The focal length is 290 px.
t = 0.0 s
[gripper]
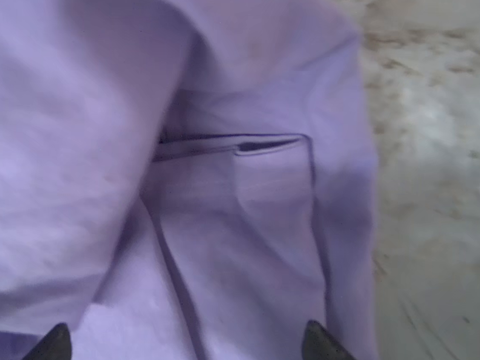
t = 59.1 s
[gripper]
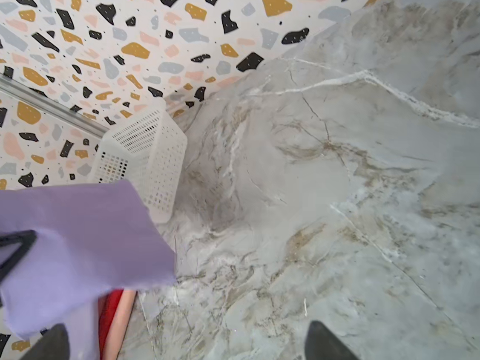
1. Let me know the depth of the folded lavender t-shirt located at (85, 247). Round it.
Estimated at 12 inches.
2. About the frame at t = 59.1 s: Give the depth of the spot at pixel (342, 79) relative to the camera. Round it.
It's 17 inches away.
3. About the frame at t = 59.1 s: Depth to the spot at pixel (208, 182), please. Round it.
22 inches from the camera.
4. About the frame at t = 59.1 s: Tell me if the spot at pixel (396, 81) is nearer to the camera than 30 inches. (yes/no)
Yes.
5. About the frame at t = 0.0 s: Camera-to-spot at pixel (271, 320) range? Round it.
It's 5 inches away.
